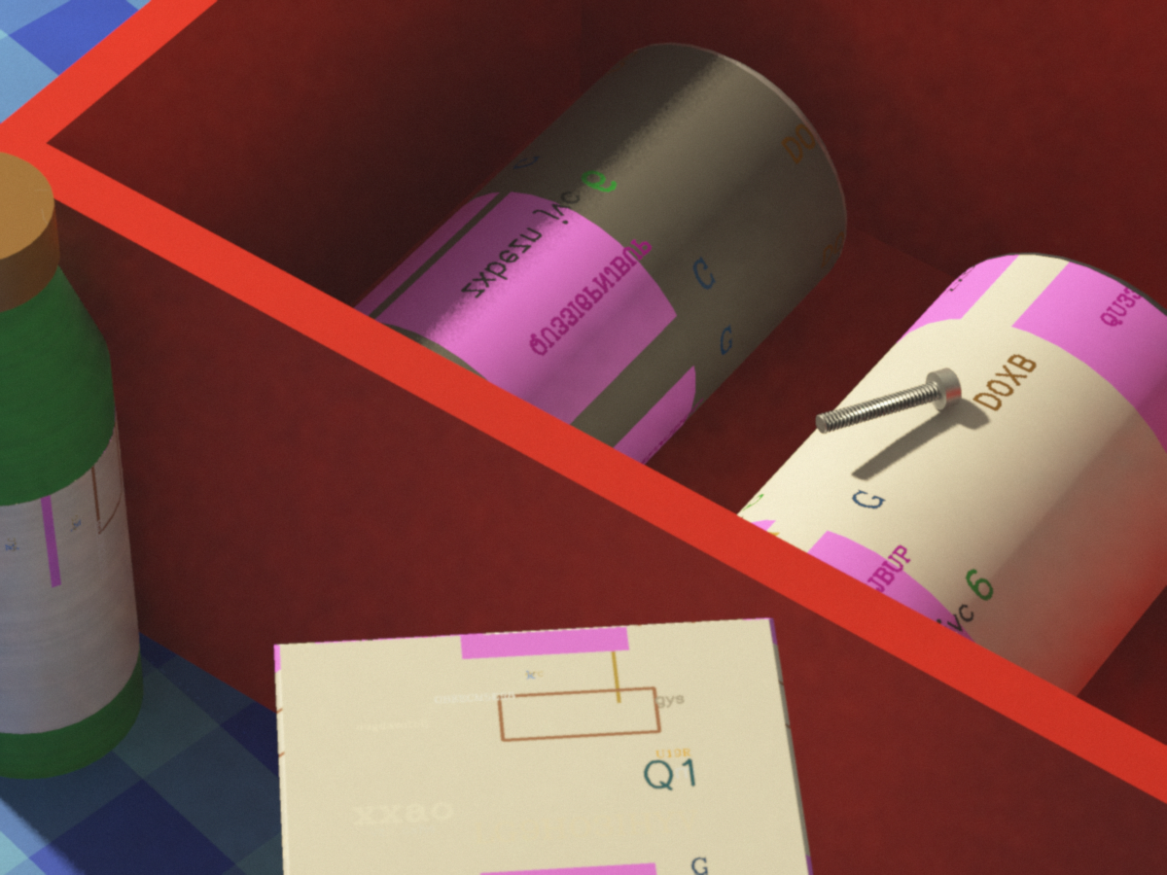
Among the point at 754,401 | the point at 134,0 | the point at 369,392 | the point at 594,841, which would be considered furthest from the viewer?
the point at 134,0

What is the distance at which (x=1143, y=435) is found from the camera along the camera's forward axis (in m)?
0.761

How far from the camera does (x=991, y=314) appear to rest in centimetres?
77.4

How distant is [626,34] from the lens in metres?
0.898

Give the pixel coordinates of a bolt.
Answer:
(933, 391)

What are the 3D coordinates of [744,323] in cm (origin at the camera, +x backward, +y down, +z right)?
(-81.8, -2.4, 3.4)

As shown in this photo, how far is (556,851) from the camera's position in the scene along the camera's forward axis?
53.2cm

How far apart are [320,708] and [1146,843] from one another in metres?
0.165

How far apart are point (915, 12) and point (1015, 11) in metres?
0.027

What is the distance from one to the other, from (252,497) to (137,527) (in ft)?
0.143

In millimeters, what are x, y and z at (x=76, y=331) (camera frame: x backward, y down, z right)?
(-714, -20, -94)

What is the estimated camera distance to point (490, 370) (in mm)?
771

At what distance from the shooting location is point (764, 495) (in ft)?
2.473

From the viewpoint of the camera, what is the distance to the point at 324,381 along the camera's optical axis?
708 millimetres

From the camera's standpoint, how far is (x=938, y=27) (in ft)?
2.737

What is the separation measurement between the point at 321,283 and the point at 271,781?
0.127 m

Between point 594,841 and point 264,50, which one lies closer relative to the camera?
point 594,841

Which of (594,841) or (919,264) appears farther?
(919,264)
